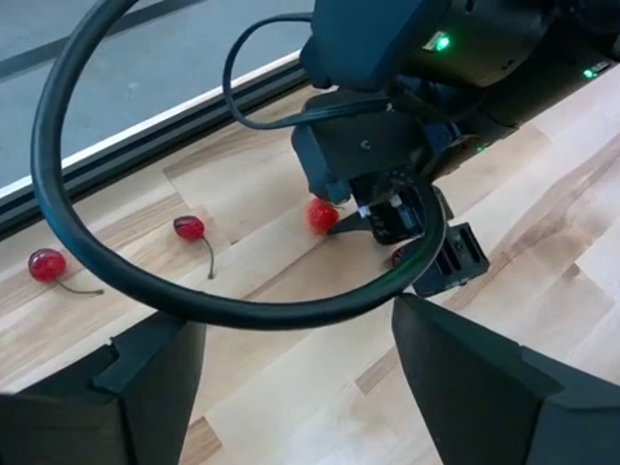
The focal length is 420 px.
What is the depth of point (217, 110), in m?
0.358
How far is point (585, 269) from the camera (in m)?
0.354
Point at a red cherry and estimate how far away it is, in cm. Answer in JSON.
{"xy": [320, 213], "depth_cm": 33.2}
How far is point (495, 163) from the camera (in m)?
0.391
